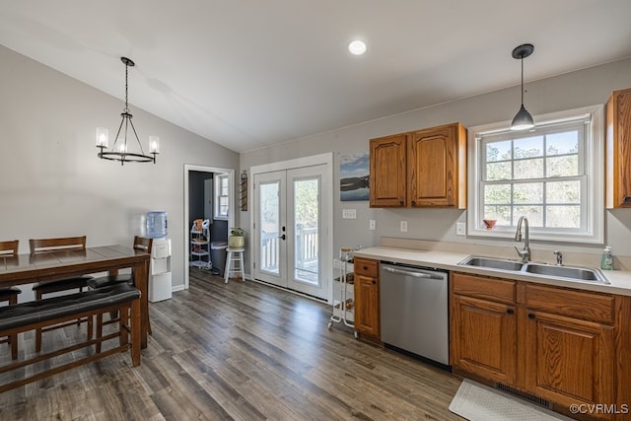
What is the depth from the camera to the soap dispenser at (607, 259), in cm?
206.6
